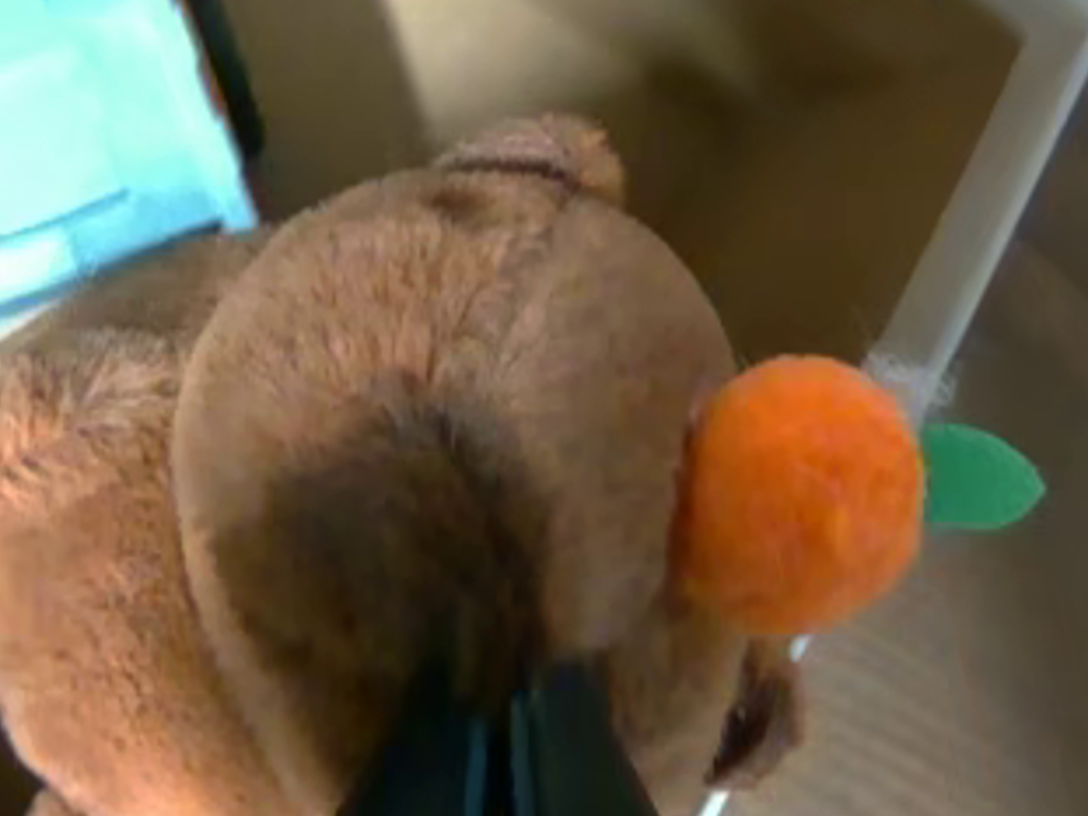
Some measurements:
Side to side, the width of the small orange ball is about 0.7 inches.
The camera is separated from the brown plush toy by 3.4 inches.
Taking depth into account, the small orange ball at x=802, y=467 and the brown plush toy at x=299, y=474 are 1.5 inches apart.
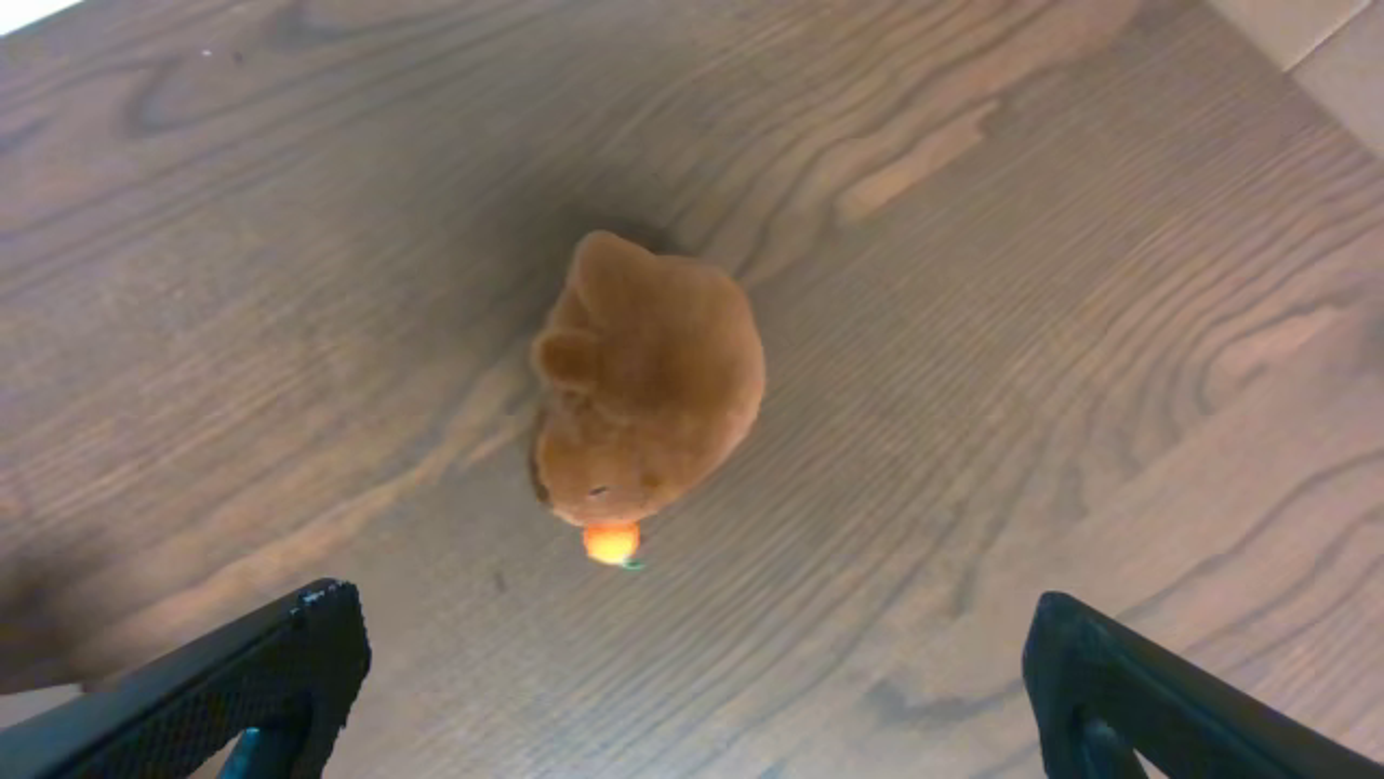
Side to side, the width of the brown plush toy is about 3.6 inches.
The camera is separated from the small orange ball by 11.1 inches.
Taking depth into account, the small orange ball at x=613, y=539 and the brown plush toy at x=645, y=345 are 3.2 inches apart.
